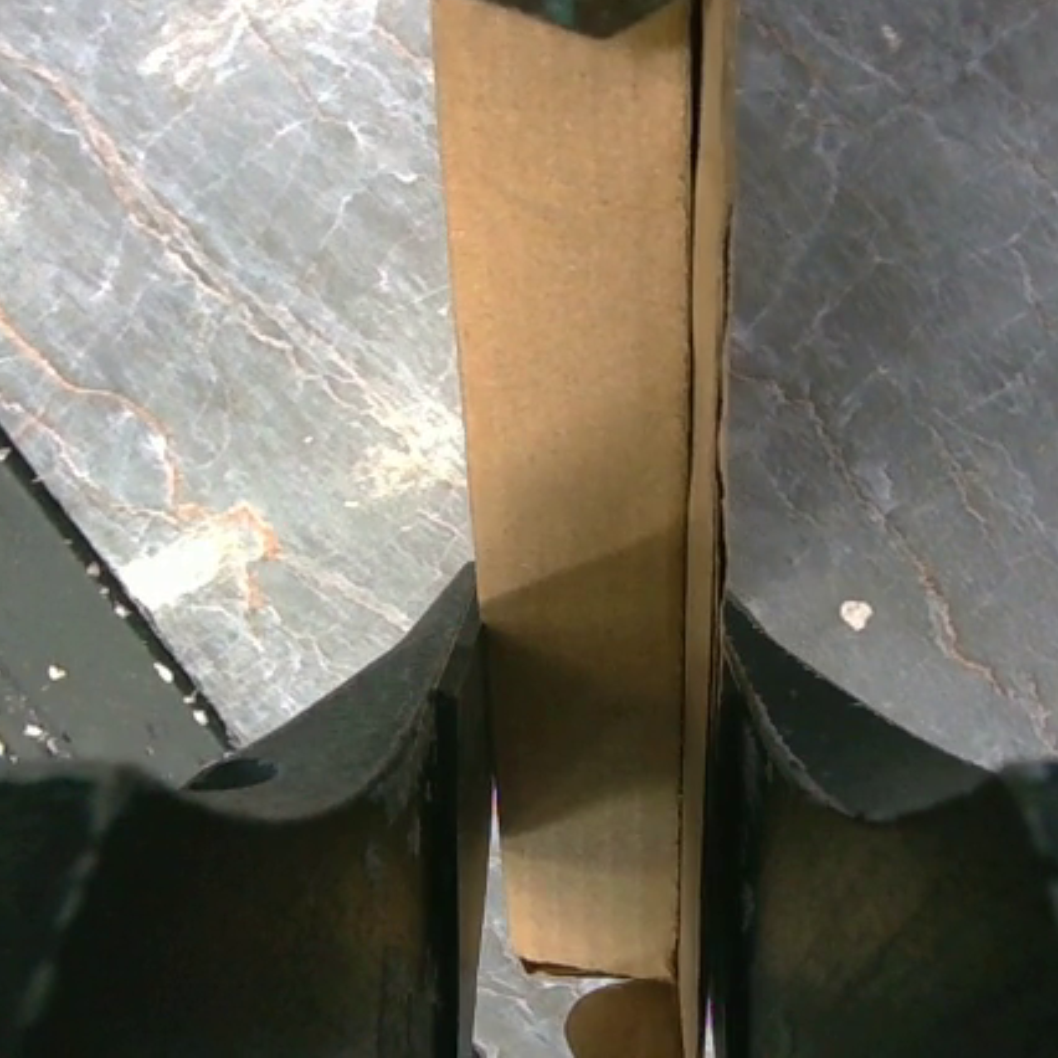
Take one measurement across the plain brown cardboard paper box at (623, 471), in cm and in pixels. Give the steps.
Actual span ≈ 2.7 cm
Endpoints: (470, 468), (716, 473)
Span in pixels = √((716 - 470)² + (473 - 468)²) = 246 px
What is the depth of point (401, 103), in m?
0.176
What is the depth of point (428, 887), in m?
0.078
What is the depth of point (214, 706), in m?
0.236
